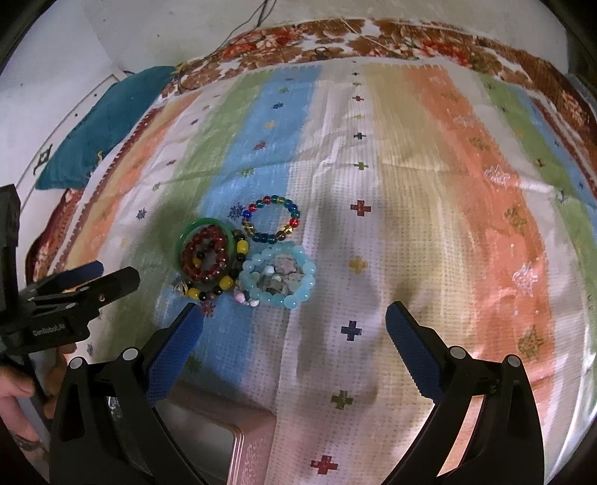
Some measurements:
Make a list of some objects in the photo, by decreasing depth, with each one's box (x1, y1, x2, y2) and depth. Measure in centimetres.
1. green bangle: [175, 218, 236, 266], 25.0 cm
2. multicolored bead bracelet: [242, 195, 301, 245], 22.6 cm
3. multicolored bead bracelet: [175, 218, 249, 301], 22.5 cm
4. light blue bead bracelet: [239, 242, 317, 310], 20.6 cm
5. multicolored bead bracelet: [235, 242, 316, 309], 20.4 cm

